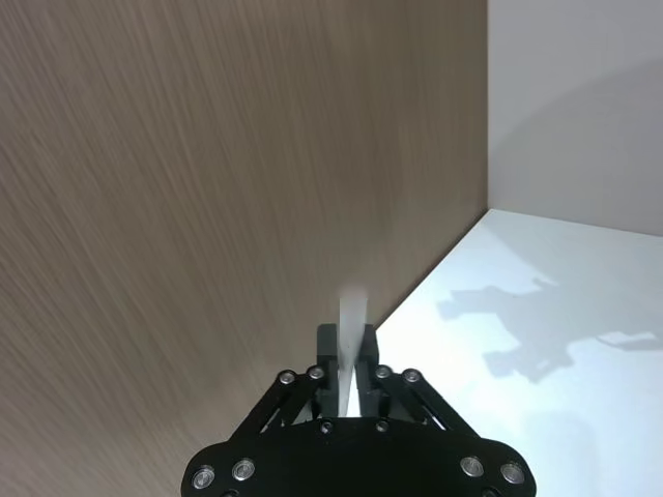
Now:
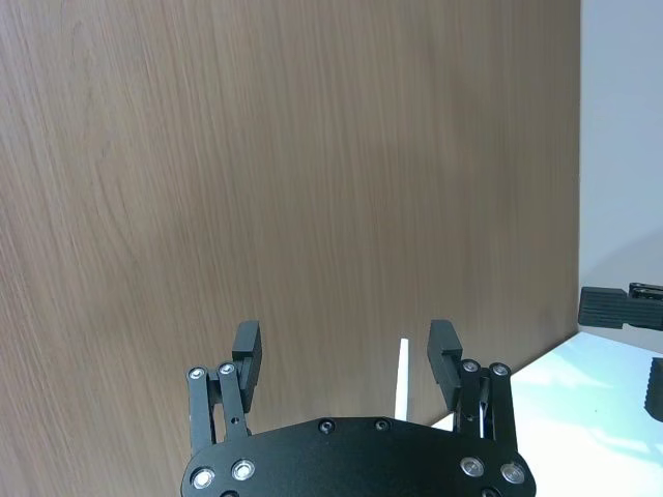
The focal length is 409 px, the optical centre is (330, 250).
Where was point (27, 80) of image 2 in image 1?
out of view
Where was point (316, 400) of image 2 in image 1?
[221, 376]
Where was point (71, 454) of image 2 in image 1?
out of view
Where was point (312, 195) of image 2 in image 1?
[144, 120]
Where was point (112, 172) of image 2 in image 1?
out of view
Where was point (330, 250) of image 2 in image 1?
[195, 193]
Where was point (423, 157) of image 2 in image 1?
[303, 35]
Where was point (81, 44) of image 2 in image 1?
out of view
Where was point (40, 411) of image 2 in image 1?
out of view
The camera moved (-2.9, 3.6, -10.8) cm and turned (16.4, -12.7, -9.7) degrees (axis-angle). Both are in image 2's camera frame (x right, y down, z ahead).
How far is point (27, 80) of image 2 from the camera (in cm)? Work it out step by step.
Same point in image 1: out of view, so can't triangulate
Estimated depth ≈ 26.3 cm
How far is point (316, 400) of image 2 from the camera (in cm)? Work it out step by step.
Same point in image 1: (221, 376)
Lens distortion: small
Without the rotation = (221, 376) rotated by (-16.4, 12.7, 9.7) degrees = (274, 496)
Parallax in y = 496 - 400 = 96 px
Pixels from centre = 496 - 250 = 246 px
Depth = (focal length · move down - pixels from centre · move ahead) / parallax = (409 · 3.6 - 246 · (-10.8)) / 96 = (1472.4 - (-2656.8)) / 96 = 4129.2 / 96 = 43.0 cm
